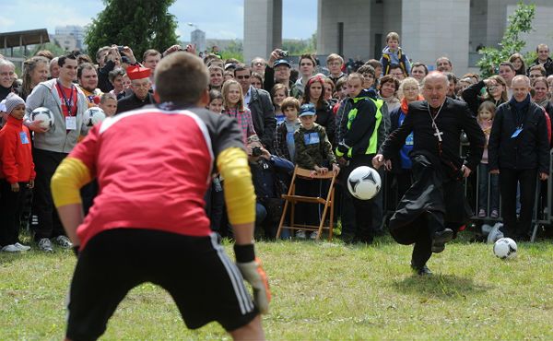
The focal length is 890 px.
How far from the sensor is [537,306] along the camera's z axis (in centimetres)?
824

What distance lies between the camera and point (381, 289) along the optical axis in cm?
883

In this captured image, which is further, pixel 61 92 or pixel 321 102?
pixel 321 102

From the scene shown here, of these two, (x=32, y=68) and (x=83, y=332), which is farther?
(x=32, y=68)

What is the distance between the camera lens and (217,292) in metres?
4.20

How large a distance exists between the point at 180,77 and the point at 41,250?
23.2ft

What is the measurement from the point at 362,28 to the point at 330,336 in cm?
3934

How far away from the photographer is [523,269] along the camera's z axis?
32.5 ft

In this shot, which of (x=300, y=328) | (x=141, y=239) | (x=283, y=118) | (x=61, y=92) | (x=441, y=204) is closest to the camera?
(x=141, y=239)

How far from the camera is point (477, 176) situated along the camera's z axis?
1297 cm

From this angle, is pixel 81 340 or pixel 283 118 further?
pixel 283 118

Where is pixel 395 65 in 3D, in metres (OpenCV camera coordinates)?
(2.09, -1.83, 15.61)

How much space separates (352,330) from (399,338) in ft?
1.35

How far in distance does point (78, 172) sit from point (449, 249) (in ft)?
25.0

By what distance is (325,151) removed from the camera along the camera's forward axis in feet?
40.7

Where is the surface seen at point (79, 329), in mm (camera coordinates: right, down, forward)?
(-946, 764, 4289)

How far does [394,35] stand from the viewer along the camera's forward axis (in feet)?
55.1

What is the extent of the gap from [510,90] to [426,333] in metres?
8.02

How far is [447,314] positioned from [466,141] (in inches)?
220

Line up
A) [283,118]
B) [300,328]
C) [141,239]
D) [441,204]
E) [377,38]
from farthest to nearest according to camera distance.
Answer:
[377,38]
[283,118]
[441,204]
[300,328]
[141,239]

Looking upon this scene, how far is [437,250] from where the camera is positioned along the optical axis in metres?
9.13

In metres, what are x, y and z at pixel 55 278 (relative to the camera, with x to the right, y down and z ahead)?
(-2.27, 1.11, 9.17)

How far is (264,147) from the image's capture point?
12.5m
